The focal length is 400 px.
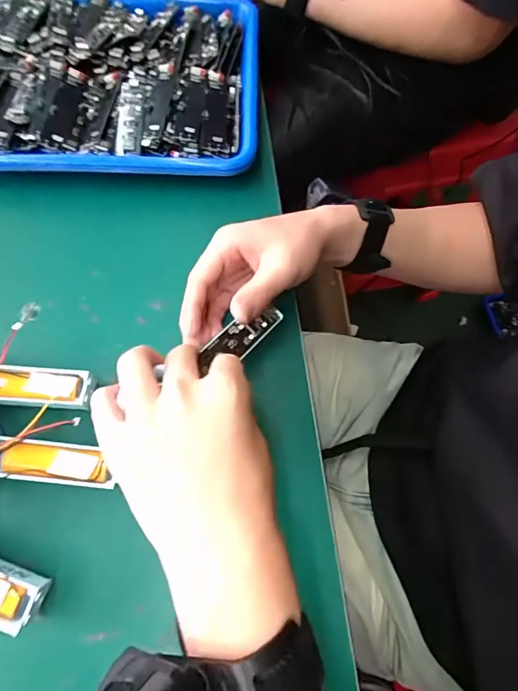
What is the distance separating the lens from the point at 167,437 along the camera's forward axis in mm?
203

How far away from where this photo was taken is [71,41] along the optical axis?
0.40m

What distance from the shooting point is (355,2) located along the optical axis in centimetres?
44.0

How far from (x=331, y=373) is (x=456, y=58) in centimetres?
40.3

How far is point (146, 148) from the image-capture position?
37.9cm

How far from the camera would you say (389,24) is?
0.45 meters

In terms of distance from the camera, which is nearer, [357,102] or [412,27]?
[412,27]

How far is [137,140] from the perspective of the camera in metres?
0.38

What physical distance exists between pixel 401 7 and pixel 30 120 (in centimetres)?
42.0

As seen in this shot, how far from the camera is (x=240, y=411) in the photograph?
206 mm

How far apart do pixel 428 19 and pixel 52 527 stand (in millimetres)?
617

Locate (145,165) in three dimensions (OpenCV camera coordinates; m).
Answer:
(-0.107, -0.171, 0.366)

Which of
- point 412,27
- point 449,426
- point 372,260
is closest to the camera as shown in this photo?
point 372,260

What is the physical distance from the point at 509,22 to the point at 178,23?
0.35 m

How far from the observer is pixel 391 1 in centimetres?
43.5

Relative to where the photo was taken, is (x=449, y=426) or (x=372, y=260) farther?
(x=449, y=426)

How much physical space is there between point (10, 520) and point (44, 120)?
14.08 inches

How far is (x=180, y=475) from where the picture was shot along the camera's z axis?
201mm

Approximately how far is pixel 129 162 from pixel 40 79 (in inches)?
5.77

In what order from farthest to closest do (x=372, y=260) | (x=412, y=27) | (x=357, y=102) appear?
(x=357, y=102) → (x=412, y=27) → (x=372, y=260)

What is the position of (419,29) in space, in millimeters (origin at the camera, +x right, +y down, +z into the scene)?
(183, -362, 445)

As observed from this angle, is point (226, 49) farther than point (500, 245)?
Yes

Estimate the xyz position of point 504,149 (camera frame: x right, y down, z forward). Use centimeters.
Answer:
(39.8, -32.0, 65.2)
